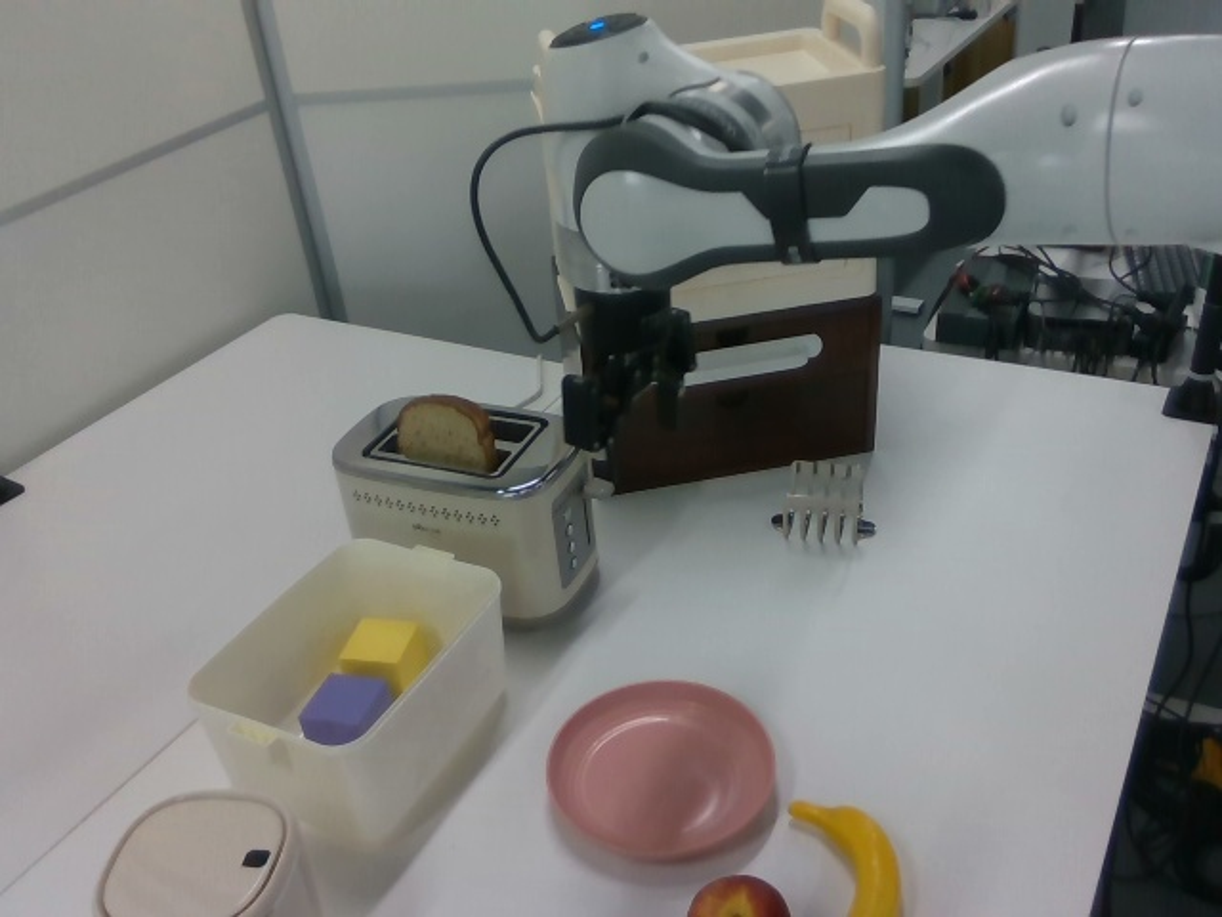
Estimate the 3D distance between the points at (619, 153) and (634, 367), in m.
0.249
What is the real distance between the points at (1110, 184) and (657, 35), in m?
0.314
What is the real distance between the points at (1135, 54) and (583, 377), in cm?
43.6
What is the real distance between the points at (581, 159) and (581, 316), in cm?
19.1
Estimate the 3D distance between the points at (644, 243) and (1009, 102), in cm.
21.5
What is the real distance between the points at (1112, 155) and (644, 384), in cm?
42.4
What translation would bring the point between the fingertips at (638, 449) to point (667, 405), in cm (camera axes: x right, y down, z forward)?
2.5, -3.8, 1.5
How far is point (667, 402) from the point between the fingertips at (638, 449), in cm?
4.9
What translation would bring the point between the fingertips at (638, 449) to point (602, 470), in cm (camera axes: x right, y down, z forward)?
-3.0, 1.7, -4.5
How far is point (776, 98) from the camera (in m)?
0.761
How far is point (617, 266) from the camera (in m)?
0.721
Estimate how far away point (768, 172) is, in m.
0.651
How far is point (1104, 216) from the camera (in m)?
0.621
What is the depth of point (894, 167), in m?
0.623
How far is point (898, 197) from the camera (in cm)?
62.8
